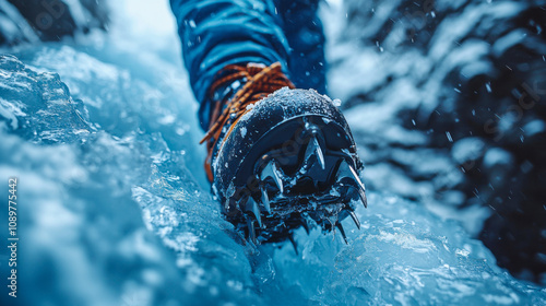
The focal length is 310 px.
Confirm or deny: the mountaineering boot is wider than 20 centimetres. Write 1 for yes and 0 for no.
0

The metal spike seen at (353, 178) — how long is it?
At its longest, the metal spike seen at (353, 178) measures roughly 3.9 centimetres.

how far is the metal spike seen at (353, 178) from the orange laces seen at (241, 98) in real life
The metal spike seen at (353, 178) lies at a distance from the orange laces seen at (241, 98) of about 13.9 centimetres.

